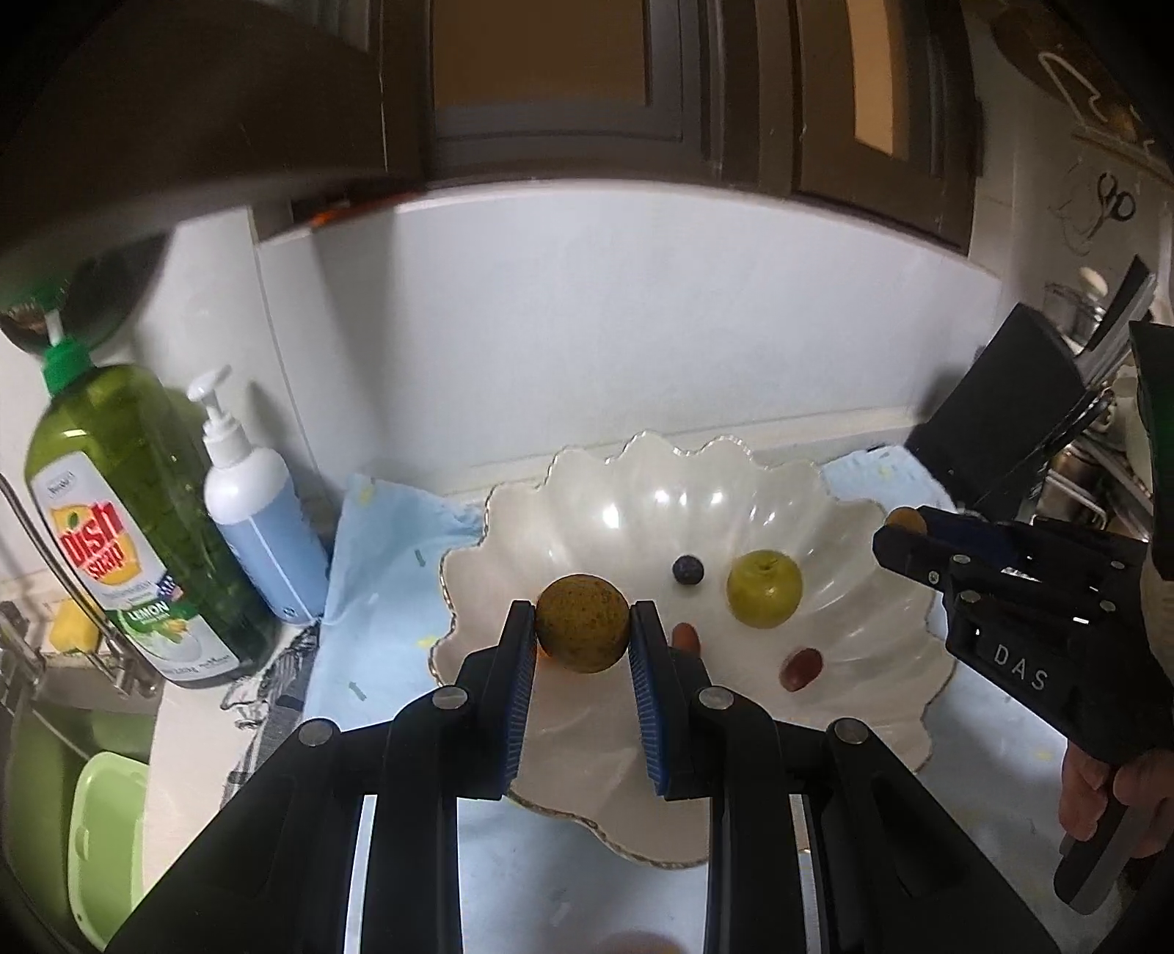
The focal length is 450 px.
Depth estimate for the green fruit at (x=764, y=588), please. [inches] About 9.6 in from the camera.
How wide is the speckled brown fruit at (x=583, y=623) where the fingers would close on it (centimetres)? roughly 2.4 cm
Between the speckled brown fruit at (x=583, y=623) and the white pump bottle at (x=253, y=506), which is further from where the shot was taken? The white pump bottle, I'd say.
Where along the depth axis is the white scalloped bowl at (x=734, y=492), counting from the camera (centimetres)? About 32.0 cm.
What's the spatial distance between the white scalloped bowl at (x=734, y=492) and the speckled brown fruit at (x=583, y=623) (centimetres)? That's roughly 24.2 cm.
